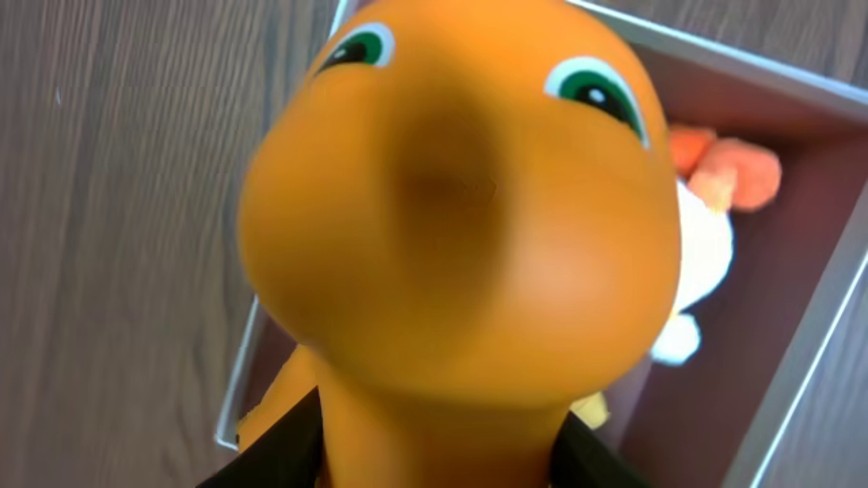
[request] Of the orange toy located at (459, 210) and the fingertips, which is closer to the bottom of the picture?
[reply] The fingertips are nearer the bottom of the picture than the orange toy located at (459, 210).
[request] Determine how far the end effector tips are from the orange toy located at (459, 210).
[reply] Straight-line range from the fingertips to the orange toy located at (459, 210): 54mm.
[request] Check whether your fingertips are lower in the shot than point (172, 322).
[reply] Yes.
